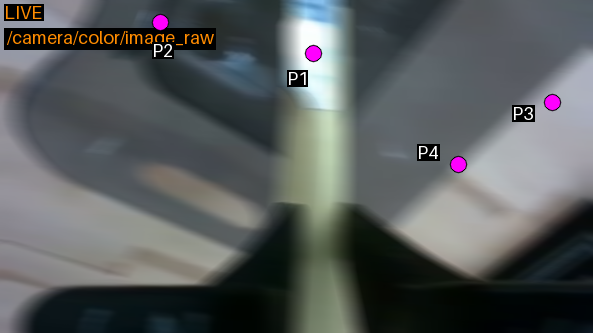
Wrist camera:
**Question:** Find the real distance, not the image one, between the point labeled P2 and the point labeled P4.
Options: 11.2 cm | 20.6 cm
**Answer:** 20.6 cm

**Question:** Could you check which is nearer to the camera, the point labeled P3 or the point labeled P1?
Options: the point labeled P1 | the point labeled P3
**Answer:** the point labeled P1

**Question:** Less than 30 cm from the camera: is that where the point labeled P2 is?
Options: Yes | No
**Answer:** Yes

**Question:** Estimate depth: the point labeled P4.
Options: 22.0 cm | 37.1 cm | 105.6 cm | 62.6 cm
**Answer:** 22.0 cm

